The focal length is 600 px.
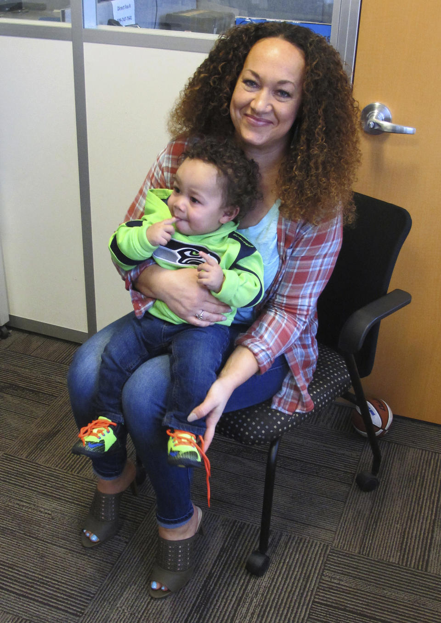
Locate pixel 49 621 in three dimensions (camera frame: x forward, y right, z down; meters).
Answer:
(1.43, -0.41, 0.74)

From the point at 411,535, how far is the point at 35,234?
1.72 metres

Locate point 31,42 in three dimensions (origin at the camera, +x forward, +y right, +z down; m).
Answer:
(2.06, -0.65, -0.92)

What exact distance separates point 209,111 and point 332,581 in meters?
1.25

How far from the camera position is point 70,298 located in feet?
8.04

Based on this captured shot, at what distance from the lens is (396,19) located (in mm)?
1660

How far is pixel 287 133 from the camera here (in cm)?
144

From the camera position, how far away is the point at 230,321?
142 cm

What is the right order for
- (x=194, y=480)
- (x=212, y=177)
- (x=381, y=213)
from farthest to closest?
(x=194, y=480)
(x=381, y=213)
(x=212, y=177)

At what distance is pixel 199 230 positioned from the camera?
1.36 meters

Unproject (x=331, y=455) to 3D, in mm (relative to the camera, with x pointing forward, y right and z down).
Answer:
(1992, 368, 479)

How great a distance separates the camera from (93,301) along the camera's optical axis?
2400 millimetres

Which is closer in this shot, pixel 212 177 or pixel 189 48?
pixel 212 177

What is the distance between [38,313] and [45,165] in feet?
2.11

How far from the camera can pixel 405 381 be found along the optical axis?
6.89 feet

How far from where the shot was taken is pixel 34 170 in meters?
2.26

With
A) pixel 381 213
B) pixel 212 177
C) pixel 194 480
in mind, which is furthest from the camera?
pixel 194 480

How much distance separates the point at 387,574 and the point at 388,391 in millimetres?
712

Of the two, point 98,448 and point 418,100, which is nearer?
point 98,448

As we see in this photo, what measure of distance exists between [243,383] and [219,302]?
0.64 ft

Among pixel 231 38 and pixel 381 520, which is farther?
pixel 381 520

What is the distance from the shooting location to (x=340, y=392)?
1562 millimetres

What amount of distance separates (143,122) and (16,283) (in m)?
0.93
